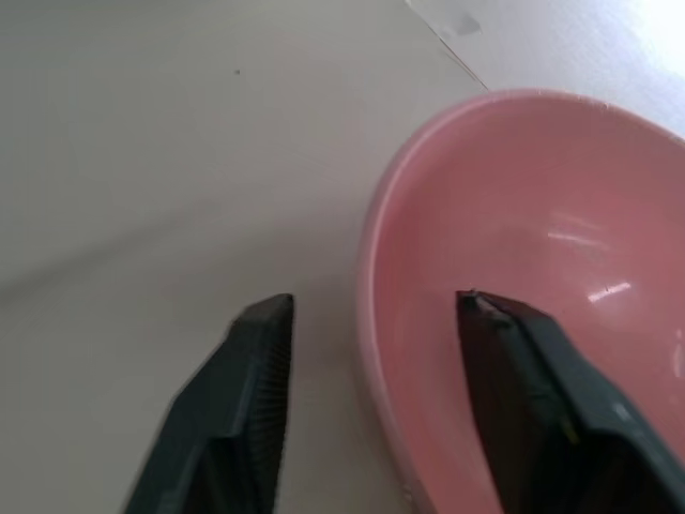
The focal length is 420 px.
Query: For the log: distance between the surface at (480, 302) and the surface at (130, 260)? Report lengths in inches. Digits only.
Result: 4.0
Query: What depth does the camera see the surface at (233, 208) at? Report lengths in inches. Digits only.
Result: 5.5
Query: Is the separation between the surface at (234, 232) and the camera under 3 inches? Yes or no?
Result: no
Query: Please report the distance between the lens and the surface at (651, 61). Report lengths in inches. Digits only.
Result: 9.9
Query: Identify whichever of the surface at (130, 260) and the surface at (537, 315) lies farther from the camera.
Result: surface at (130, 260)
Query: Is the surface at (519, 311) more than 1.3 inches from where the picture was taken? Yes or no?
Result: yes
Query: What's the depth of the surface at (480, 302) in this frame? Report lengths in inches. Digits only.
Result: 3.4
